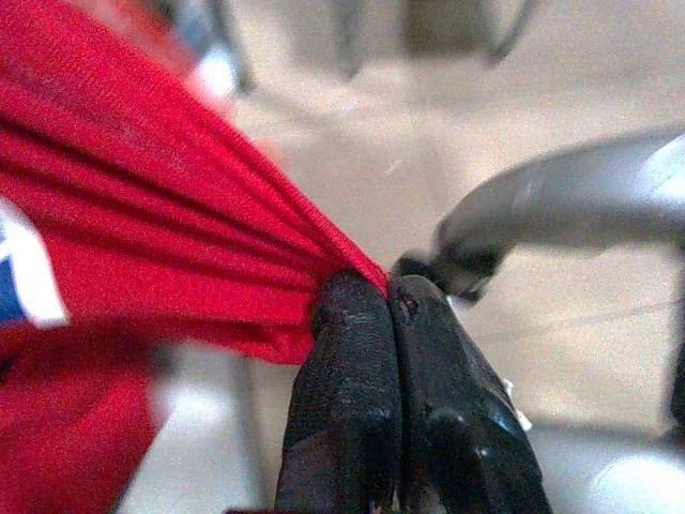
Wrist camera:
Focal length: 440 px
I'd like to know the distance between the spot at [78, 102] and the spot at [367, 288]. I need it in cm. 6.6 cm.
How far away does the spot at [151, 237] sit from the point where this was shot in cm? 8.8 cm.
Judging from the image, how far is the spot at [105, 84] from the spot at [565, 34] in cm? 100.5 cm.
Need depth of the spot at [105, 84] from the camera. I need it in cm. 8.3 cm.
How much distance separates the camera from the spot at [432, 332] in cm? 6.8 cm.
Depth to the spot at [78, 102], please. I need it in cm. 8.2 cm.
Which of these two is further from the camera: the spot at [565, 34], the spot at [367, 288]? The spot at [565, 34].
